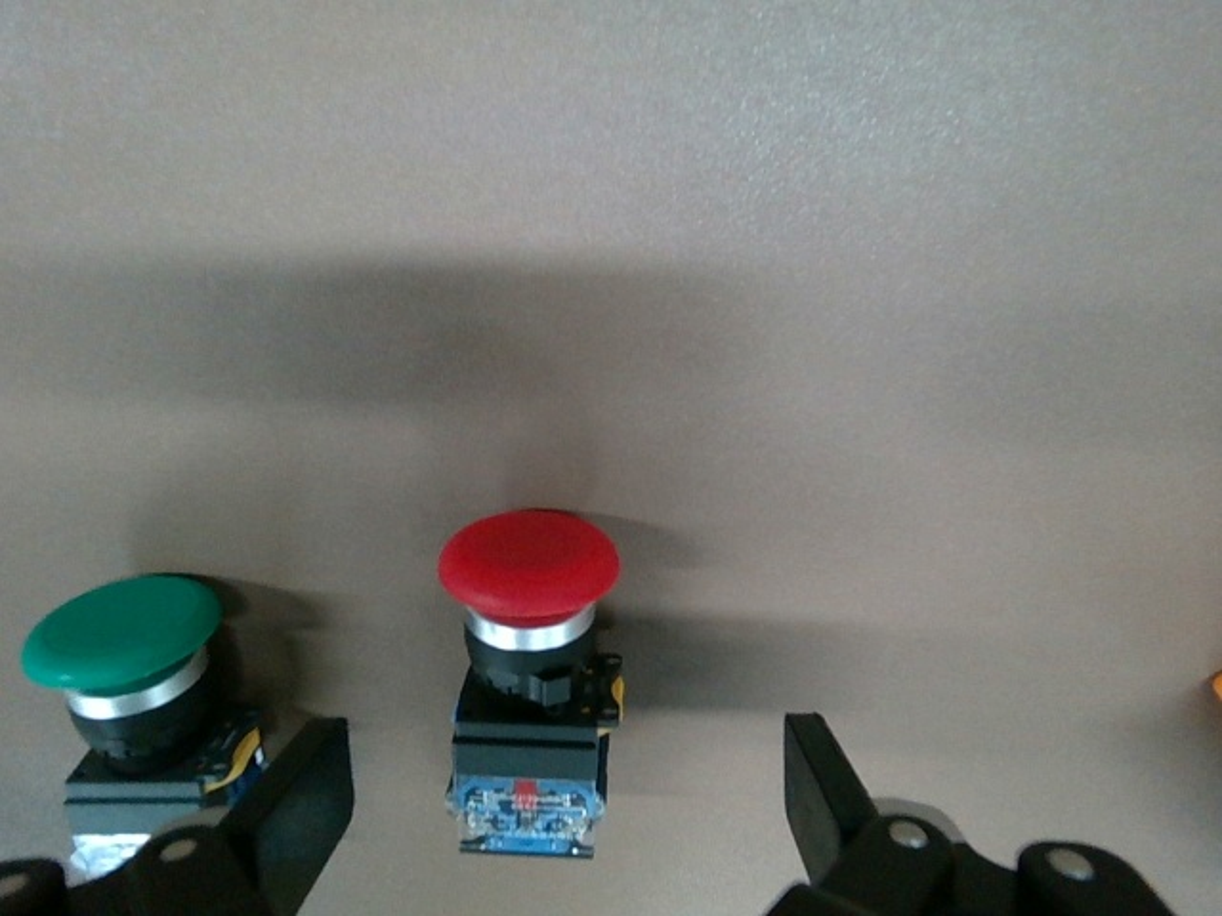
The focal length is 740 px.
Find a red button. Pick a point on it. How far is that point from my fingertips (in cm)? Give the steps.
Where the fingertips would meet: pixel (566, 729), depth ≈ 16.4 cm
Red button: pixel (527, 567), depth ≈ 15.5 cm
Ahead = object depth − fingertip depth = 15.5 − 16.4 = -0.9 cm
Right of the fingertips ≈ -0.7 cm
Down from the fingertips ≈ -3.7 cm
Distance = √(ahead² + right² + down²) = √((-0.9)² + (-0.7)² + (-3.7)²) = 3.9 cm
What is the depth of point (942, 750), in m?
0.196
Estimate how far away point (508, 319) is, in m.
0.161
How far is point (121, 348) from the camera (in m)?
0.165
